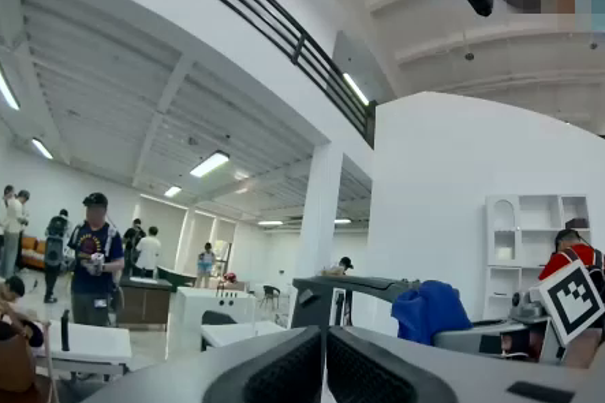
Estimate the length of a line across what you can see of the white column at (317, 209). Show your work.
Real span ≈ 31.5 cm
Edges: (304, 207), (337, 212)
Apparent span = √((337 − 304)² + (212 − 207)²) = 33 px
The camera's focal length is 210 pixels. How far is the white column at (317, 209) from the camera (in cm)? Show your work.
Distance = focal length × real span / apparent span = 210 × 31.5 / 33 = 200.5 cm
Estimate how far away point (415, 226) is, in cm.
224.7
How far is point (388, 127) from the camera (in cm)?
278.8
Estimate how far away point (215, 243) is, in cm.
532.8
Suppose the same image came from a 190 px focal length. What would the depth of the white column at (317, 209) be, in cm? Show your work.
Distance = focal length × real span / apparent span = 190 × 31.5 / 33 = 181.4 cm
